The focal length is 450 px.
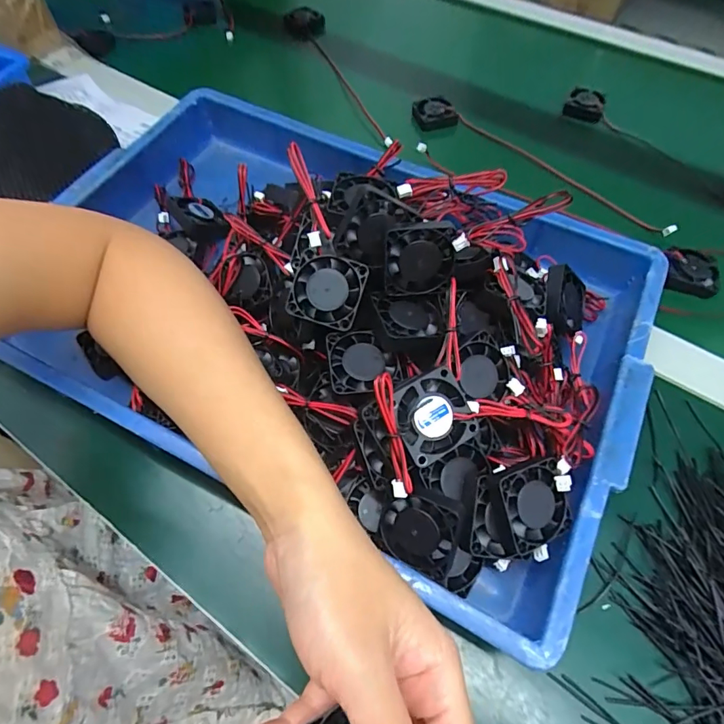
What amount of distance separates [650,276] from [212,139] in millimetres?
406

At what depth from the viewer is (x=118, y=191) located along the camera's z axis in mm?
394

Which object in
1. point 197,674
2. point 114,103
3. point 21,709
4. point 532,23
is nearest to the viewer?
point 21,709

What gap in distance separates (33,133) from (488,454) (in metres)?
0.505

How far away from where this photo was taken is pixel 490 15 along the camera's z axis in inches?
26.71

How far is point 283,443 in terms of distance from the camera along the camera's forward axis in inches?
8.36

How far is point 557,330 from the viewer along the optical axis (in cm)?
30.9

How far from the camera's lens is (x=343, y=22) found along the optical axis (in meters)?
0.814

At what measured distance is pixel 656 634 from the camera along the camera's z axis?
0.814ft

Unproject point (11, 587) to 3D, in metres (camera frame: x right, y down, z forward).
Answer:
(-0.148, 0.095, 0.191)

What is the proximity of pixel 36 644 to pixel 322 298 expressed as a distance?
207 millimetres

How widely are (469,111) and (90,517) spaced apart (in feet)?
1.847

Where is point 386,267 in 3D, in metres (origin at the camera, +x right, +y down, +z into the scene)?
(0.014, -0.055, 0.263)

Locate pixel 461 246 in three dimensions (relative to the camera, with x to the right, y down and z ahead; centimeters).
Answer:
(5.5, -6.4, 25.3)

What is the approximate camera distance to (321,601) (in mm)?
163

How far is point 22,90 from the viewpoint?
0.415m

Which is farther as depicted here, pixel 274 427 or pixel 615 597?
pixel 615 597

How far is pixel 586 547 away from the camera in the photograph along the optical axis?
0.765 ft

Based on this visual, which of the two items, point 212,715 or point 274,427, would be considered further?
point 212,715

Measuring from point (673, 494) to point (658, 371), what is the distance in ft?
0.288

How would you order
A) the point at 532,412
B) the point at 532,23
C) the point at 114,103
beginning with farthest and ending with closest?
the point at 532,23 > the point at 114,103 > the point at 532,412

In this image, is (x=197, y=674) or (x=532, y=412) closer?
(x=532, y=412)

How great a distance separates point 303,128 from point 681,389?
366 mm
